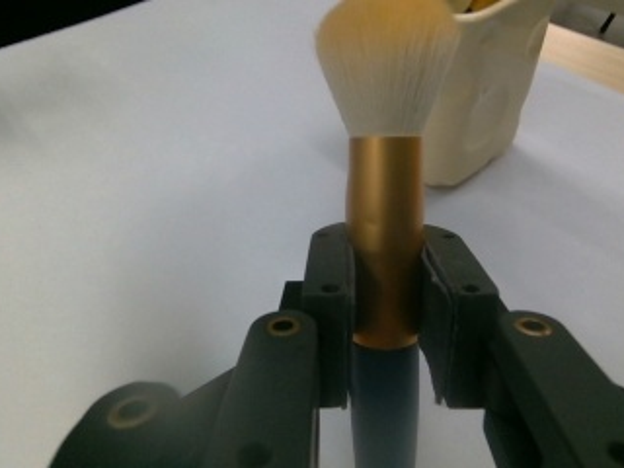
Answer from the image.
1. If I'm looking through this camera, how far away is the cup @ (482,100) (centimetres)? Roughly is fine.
21 centimetres
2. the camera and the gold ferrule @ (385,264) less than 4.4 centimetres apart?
No
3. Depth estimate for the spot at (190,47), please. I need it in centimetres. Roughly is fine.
42 centimetres
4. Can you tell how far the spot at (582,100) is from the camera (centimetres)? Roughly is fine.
29 centimetres
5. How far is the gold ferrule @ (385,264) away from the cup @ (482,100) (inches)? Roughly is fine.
7 inches
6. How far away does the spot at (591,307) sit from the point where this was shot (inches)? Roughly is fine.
8 inches
